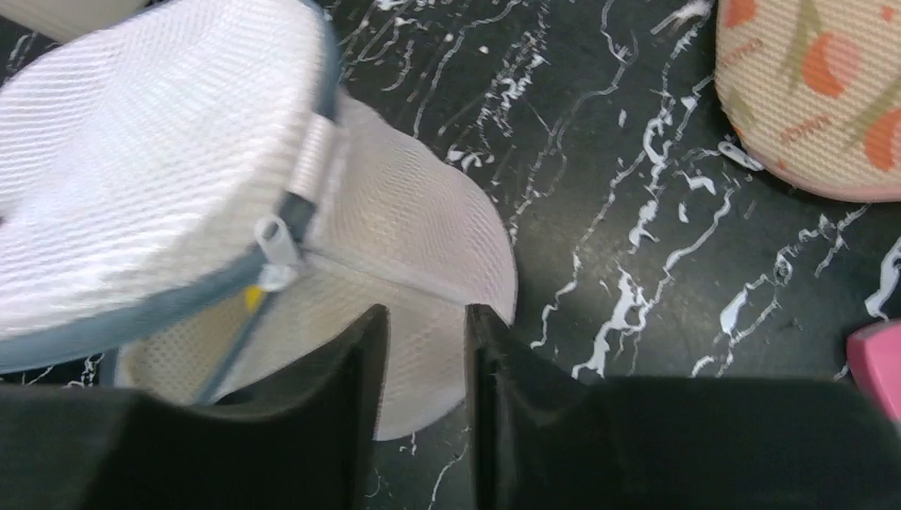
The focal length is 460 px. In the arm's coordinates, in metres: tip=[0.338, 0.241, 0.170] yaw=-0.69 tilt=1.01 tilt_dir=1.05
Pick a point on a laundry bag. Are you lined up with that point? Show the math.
Laundry bag: pixel (226, 211)
Where the gripper would land if lowered straight down: (497, 312)
Error right in the picture ≈ -0.040 m
Error up in the picture ≈ 0.027 m
Picture right, in the arm's axes = (cos(yaw), sin(yaw)) = (cos(-0.69), sin(-0.69)) = (0.771, -0.637)
Picture up, in the arm's axes = (-sin(yaw), cos(yaw)) = (0.637, 0.771)
Move = error right × picture right + error up × picture up = -0.040 × (0.771, -0.637) + 0.027 × (0.637, 0.771) = (-0.014, 0.046) m
Goal = tip + move = (0.338, 0.241) + (-0.014, 0.046) = (0.324, 0.287) m
Distance to move = √((-0.014)² + 0.046²) = 0.048 m
Lined up (within 0.02 m)? 0.048 ≥ 0.02, so no
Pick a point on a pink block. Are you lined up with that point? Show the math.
Pink block: pixel (873, 344)
Where the gripper would land if lowered straight down: (497, 312)
Error right in the picture ≈ 0.194 m
Error up in the picture ≈ -0.019 m
Picture right, in the arm's axes = (cos(yaw), sin(yaw)) = (cos(-0.69), sin(-0.69)) = (0.771, -0.637)
Picture up, in the arm's axes = (-sin(yaw), cos(yaw)) = (0.637, 0.771)
Move = error right × picture right + error up × picture up = 0.194 × (0.771, -0.637) + (-0.019) × (0.637, 0.771) = (0.137, -0.138) m
Goal = tip + move = (0.338, 0.241) + (0.137, -0.138) = (0.475, 0.103) m
Distance to move = √(0.137² + (-0.138)²) = 0.194 m
Lined up (within 0.02 m)? 0.194 ≥ 0.02, so no
